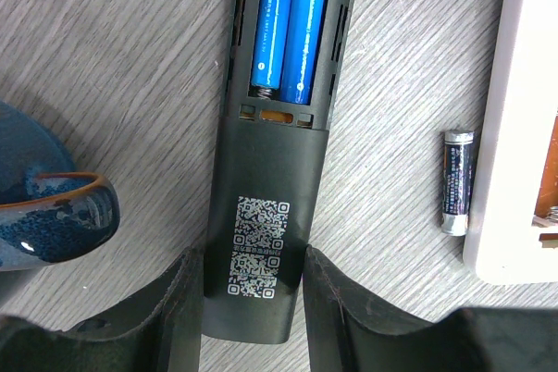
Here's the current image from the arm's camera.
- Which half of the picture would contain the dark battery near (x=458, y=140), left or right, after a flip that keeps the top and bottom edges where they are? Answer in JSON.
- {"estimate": "left"}
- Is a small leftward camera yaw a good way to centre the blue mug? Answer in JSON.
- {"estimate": "yes"}
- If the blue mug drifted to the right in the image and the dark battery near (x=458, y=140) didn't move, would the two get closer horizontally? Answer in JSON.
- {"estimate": "yes"}
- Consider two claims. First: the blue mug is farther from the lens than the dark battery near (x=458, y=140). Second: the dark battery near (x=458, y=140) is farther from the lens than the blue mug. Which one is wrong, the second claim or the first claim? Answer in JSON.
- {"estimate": "the first claim"}
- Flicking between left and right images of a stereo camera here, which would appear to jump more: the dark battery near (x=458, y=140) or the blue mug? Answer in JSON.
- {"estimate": "the blue mug"}
